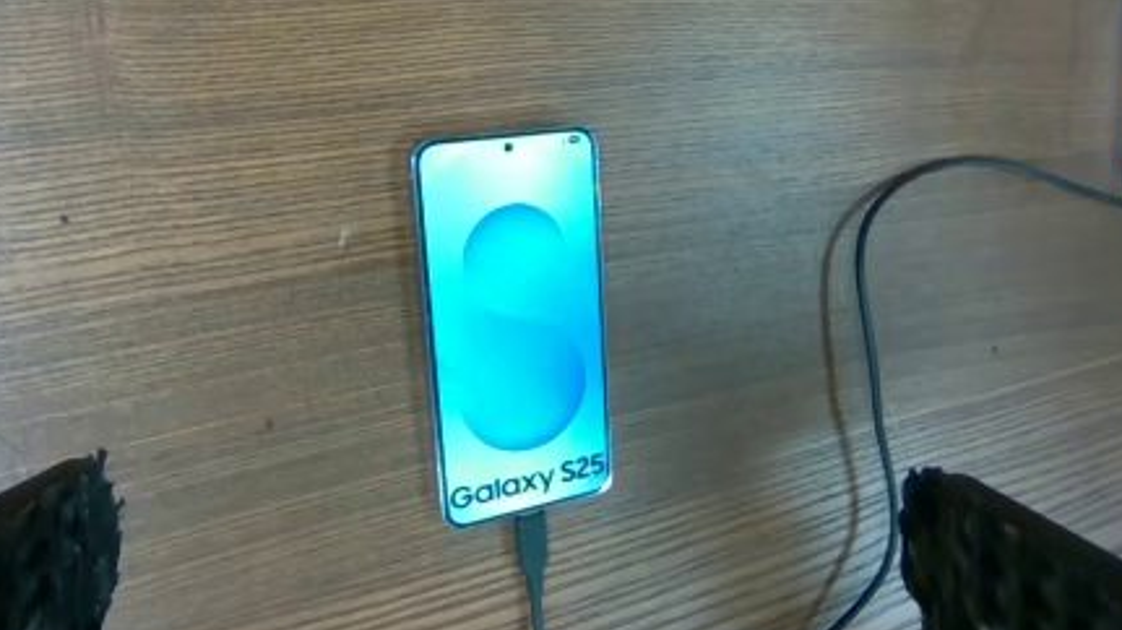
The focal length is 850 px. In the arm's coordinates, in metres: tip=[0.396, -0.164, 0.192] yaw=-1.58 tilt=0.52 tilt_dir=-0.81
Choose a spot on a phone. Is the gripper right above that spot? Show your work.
Phone: at (506, 186)
Going straight down, the gripper lands at: (289, 254)
Offset right in the image ≈ 0.075 m
Offset up in the image ≈ 0.023 m
Image right, in the arm's axes = (cos(yaw), sin(yaw)) = (cos(-1.58), sin(-1.58)) = (-0.009, -1.000)
Image up, in the arm's axes = (-sin(yaw), cos(yaw)) = (1.000, -0.009)
Move = offset right * image right + offset up * image up = 0.075 * (-0.009, -1.000) + 0.023 * (1.000, -0.009) = (0.022, -0.075) m
Target = tip + move = (0.396, -0.164) + (0.022, -0.075) = (0.418, -0.239) m
Length of the move = sqrt(0.022^2 + (-0.075)^2) = 0.078 m
Lined up (within 0.02 m)? 0.078 >= 0.02, so no
